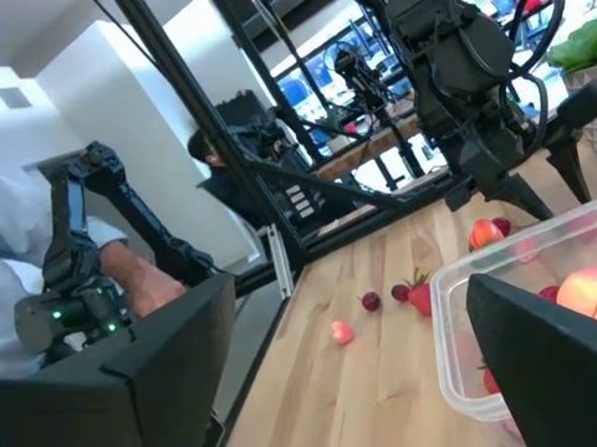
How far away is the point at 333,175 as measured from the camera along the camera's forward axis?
183.1 centimetres

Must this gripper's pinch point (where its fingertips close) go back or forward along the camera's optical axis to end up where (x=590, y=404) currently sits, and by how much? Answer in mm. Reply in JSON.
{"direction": "back", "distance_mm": 44}

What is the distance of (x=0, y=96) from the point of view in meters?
3.751

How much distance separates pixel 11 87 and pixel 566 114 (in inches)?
183.24

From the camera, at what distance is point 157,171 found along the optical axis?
402.7 centimetres

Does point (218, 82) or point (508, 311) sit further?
point (218, 82)

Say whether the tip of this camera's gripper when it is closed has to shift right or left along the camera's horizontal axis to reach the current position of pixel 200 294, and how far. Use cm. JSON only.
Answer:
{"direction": "left", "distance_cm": 3.9}

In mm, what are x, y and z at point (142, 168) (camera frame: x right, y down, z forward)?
(-1514, -540, 4043)

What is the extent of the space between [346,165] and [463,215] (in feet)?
4.006

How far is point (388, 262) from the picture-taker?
607 millimetres

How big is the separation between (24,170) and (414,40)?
414.2 cm

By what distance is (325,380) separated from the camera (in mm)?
446

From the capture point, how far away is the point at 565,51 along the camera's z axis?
1.539ft

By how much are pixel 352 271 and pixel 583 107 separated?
39.9cm

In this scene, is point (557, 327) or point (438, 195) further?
point (438, 195)

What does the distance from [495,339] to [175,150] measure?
4.067m

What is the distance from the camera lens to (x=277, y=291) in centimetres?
78.8

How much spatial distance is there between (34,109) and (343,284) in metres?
4.280

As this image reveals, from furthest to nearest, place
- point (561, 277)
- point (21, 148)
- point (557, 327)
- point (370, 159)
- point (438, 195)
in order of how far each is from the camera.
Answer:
point (21, 148) > point (370, 159) > point (438, 195) > point (561, 277) > point (557, 327)

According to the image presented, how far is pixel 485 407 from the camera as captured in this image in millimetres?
214

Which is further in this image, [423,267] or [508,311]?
[423,267]

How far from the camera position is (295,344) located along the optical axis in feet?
1.829

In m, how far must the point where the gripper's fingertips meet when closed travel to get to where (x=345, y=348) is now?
0.394

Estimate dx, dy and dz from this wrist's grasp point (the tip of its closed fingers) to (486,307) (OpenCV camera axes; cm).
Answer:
(2.8, 0.1, -1.3)

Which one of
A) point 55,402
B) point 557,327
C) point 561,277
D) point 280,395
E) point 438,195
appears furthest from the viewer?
point 438,195

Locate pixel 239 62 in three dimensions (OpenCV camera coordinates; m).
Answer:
(-0.596, -1.647, 4.181)

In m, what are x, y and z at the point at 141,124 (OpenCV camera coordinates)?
(-1.473, -0.931, 3.900)
